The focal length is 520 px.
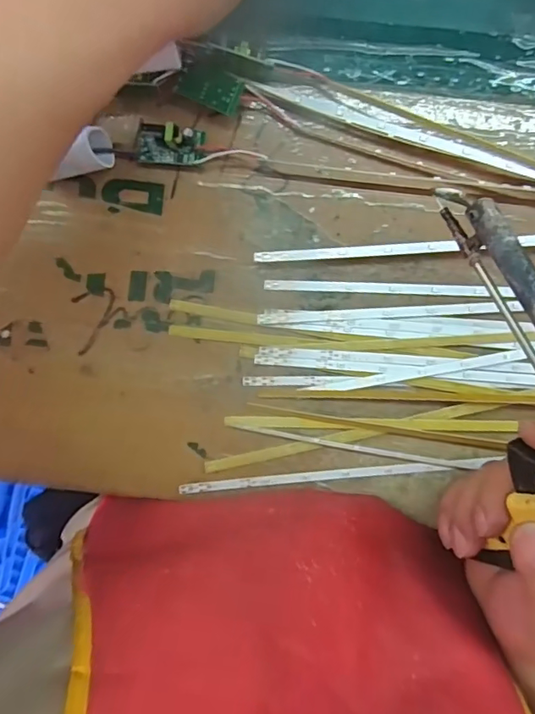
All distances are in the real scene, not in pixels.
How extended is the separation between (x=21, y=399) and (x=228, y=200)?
17.8 centimetres

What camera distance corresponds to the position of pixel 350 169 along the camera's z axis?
0.295 meters

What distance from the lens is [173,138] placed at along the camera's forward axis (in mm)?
286

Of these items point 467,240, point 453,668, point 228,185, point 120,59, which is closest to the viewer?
point 120,59

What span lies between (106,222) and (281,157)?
0.113m

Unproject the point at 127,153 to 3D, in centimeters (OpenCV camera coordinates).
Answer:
(-8.5, -12.3, 30.5)

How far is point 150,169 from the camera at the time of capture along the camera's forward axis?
30.3cm

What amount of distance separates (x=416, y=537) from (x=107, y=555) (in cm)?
18.1

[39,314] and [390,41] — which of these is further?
[39,314]

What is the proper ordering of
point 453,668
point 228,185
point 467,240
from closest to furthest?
point 467,240, point 453,668, point 228,185

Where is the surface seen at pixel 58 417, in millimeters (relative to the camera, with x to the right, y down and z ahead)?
(-128, 35, 331)

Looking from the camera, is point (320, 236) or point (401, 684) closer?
point (401, 684)

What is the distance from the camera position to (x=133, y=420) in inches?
13.10

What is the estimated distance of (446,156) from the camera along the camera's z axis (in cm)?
28.6

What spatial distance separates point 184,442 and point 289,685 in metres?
0.154

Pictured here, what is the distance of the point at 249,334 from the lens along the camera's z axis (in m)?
0.316

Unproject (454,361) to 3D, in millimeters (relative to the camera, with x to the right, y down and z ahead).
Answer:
(111, 2, 305)

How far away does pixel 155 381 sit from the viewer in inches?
12.90

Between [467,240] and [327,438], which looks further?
[327,438]

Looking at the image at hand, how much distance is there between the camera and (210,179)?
303 mm

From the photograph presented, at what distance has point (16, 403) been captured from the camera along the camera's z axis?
1.096 ft

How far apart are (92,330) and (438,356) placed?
0.212m

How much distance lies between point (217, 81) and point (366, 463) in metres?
0.244
